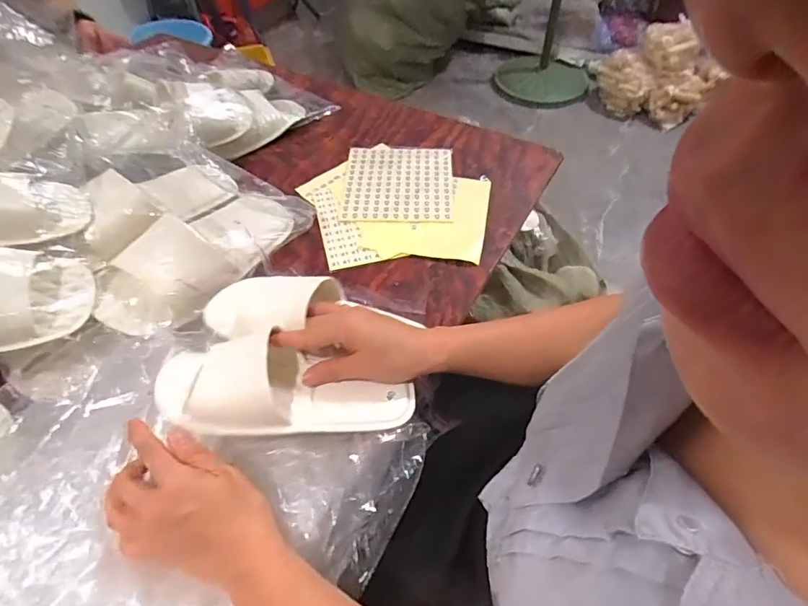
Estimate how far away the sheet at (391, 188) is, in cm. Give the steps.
Edges: (344, 183), (453, 183)
True size ≈ 16.2 cm
Apparent size = 453 − 344 = 109 px
Focal length ≈ 460 px
Depth = focal length × true size / apparent size = 460 × 16.2 / 109 = 68.4 cm
